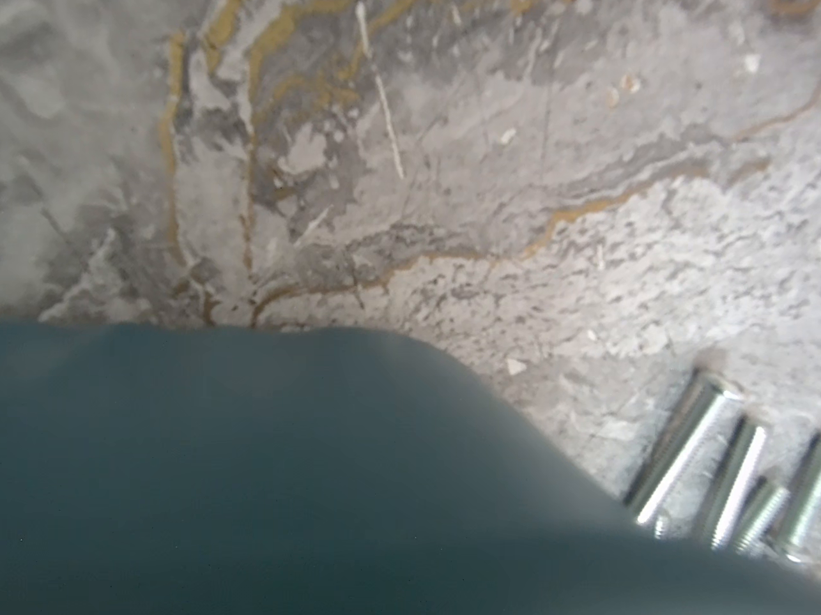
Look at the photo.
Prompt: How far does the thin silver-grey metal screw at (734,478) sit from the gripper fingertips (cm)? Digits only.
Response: 10

